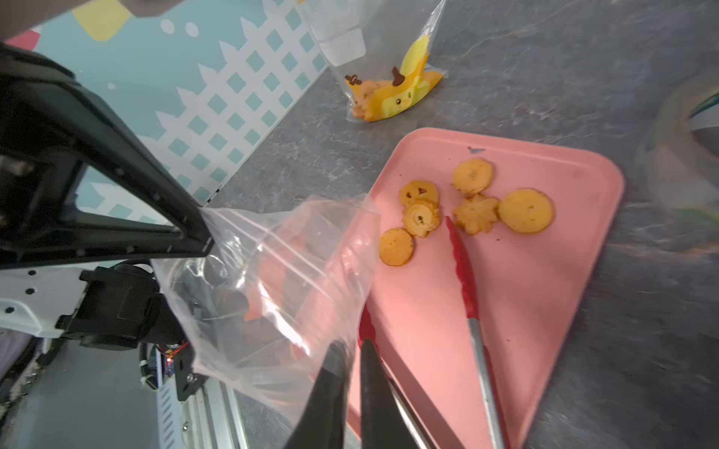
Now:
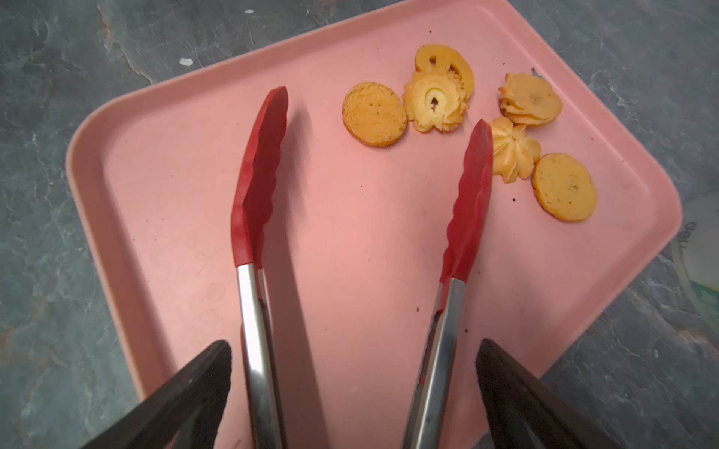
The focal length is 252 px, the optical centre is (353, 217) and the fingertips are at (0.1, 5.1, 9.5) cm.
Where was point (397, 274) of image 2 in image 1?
[451, 328]
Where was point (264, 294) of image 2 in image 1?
[390, 375]
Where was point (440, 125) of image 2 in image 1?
[430, 229]
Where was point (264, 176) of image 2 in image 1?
[362, 317]
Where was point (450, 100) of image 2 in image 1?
[427, 213]
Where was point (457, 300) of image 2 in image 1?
[476, 330]
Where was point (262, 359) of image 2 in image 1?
[402, 408]
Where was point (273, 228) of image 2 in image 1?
[379, 338]
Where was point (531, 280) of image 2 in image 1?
[535, 284]
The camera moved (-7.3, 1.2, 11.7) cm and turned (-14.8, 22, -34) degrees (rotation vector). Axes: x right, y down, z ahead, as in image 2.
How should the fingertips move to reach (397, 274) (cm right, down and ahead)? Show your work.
Same point in image 1: (451, 328)
Lens distortion: small, but non-square pixels can throw off triangulation
Depth ≈ 13.4 cm
Right of the camera ≈ 2.4 cm
Down from the camera ≈ 2.8 cm
From the fingertips = (right, down, depth) - fingertips = (2.4, 2.8, 13.4) - (0.1, 5.1, 9.5) = (2.3, -2.3, 3.9) cm
Between the fingers? no
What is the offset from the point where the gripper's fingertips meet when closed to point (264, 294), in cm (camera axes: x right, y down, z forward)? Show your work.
Same point in image 1: (390, 375)
Lens distortion: small, but non-square pixels can throw off triangulation
Depth ≈ 10.8 cm
Right of the camera ≈ -3.8 cm
Down from the camera ≈ 3.1 cm
From the fingertips = (right, down, depth) - fingertips = (-3.8, 3.1, 10.8) - (0.1, 5.1, 9.5) = (-3.9, -2.0, 1.3) cm
Between the fingers? no
